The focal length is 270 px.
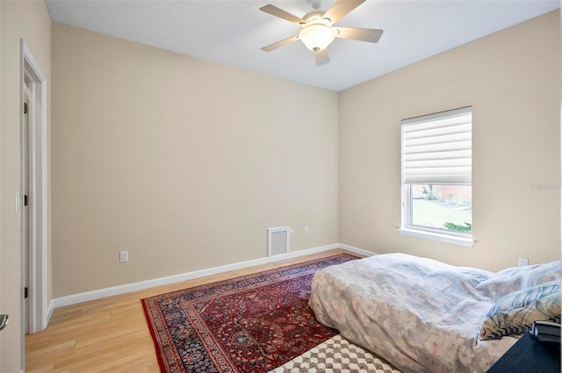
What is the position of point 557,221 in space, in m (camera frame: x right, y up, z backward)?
(2.58, -0.33, -2.48)

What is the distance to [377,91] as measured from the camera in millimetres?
4062

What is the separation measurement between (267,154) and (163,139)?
1.42m

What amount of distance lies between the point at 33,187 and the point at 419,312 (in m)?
3.07

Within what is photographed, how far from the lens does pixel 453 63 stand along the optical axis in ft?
10.5

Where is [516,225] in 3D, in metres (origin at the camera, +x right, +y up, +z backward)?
(2.43, -0.41, -2.74)

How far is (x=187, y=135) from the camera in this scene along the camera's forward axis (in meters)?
3.27

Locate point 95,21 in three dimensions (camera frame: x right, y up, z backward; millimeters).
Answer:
(-1794, 1594, -2566)

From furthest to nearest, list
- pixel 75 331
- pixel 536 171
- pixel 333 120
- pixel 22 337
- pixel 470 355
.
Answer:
pixel 333 120 > pixel 536 171 > pixel 75 331 > pixel 22 337 > pixel 470 355

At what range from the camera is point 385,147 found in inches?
157

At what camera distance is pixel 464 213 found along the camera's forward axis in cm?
323

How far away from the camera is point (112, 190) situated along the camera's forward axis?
9.36 feet

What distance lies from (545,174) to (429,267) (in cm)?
148

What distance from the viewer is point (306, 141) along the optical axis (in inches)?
171

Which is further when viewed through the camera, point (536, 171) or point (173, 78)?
point (173, 78)

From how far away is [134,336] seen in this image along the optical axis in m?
2.10

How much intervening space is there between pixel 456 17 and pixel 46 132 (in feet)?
12.9

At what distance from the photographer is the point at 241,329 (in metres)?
2.18

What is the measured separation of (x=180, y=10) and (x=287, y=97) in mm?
2003

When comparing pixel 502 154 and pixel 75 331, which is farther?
pixel 502 154

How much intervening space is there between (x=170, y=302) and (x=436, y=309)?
2341mm

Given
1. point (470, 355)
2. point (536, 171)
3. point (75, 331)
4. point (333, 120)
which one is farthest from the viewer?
point (333, 120)
